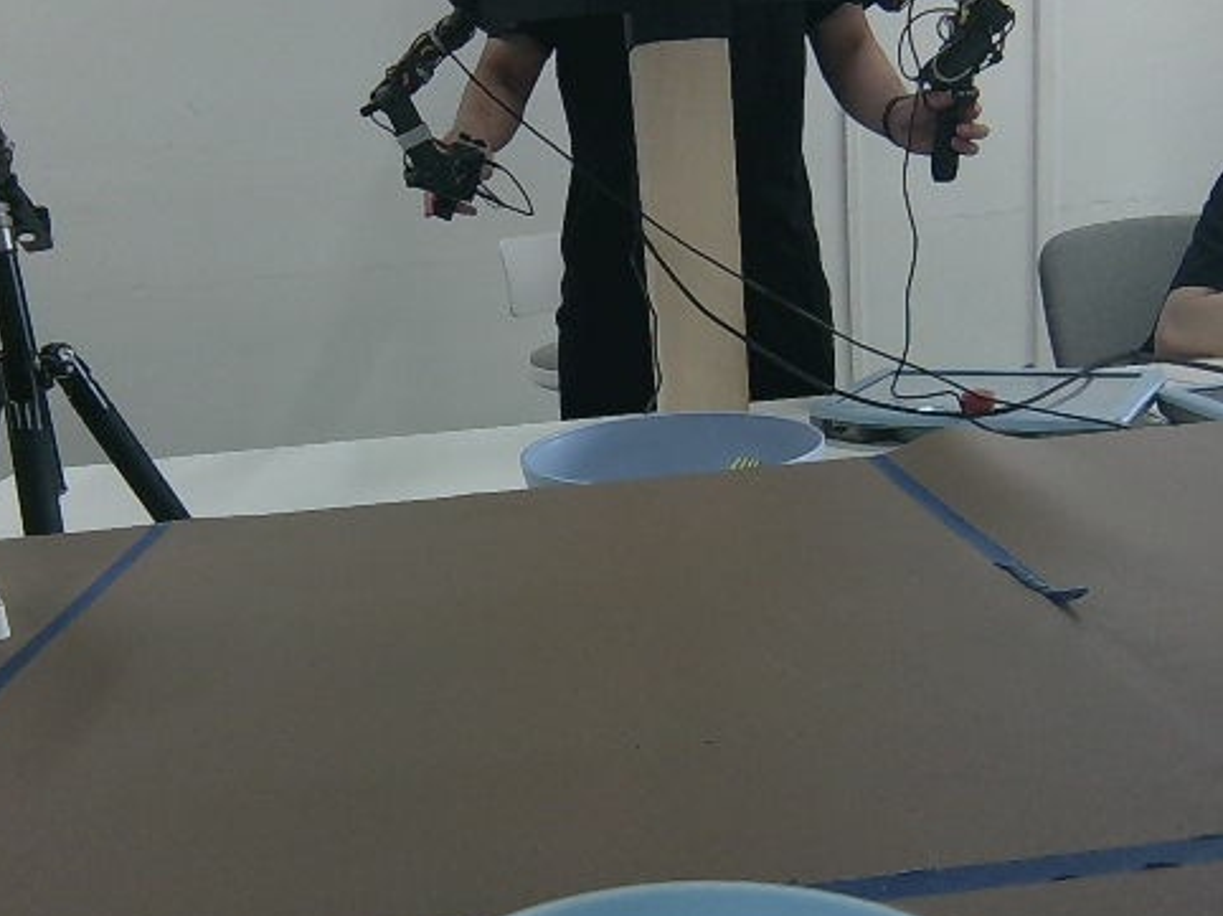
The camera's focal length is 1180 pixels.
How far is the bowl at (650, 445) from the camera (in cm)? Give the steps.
True size ≈ 19.8 cm
Opposite edges: (520, 458), (818, 430)
Size in pixels = sqrt((818 - 520)^2 + (458 - 430)^2) = 299 px
Depth = focal length * true size / size in pixels = 1180 * 19.8 / 299 = 78.1 cm
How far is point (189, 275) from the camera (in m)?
2.40
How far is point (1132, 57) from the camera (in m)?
2.49
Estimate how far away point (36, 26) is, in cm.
225.7
